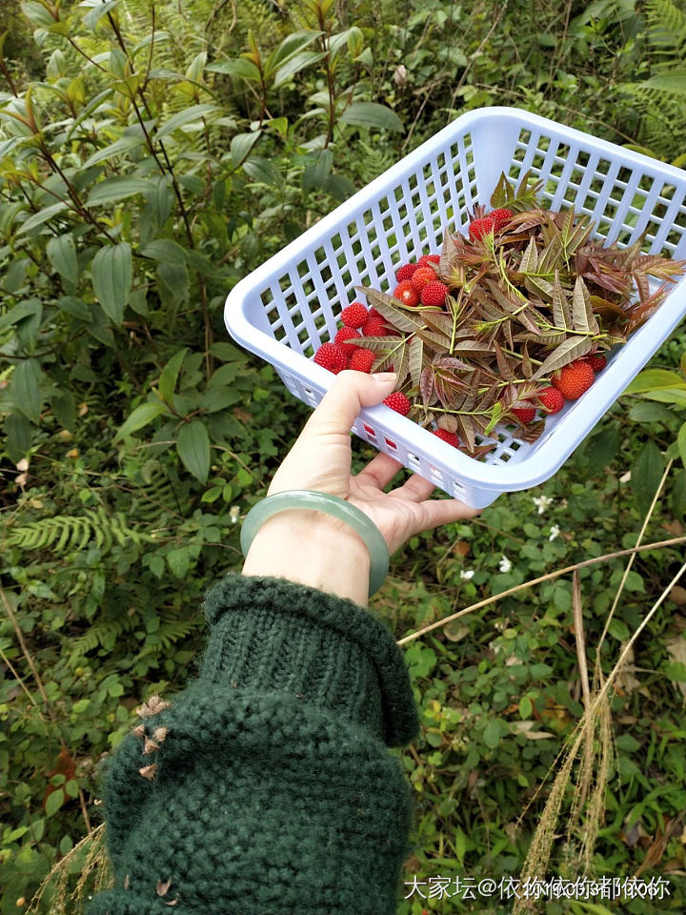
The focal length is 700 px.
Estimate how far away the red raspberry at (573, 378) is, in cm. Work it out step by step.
Opposite edges: (591, 363), (560, 394)
Real size ≈ 2.5 cm
Apparent size = √((591 − 560)² + (394 − 363)²) = 44 px
Distance from the camera = focal length × real size / apparent size = 700 × 2.5 / 44 = 39.8 cm
